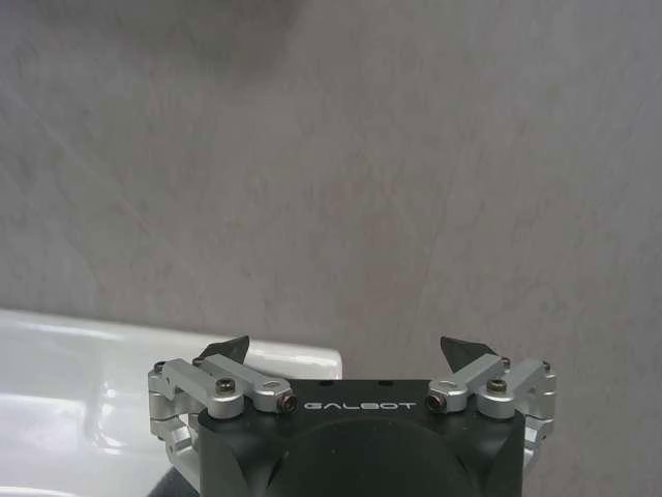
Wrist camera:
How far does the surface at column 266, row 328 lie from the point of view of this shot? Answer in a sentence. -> Looking through the camera, the surface at column 266, row 328 is about 15.8 in away.
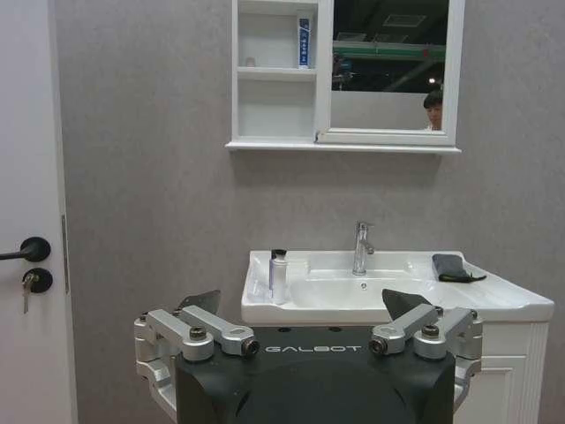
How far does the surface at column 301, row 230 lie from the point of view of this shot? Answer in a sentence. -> Looking through the camera, the surface at column 301, row 230 is about 49.9 in away.
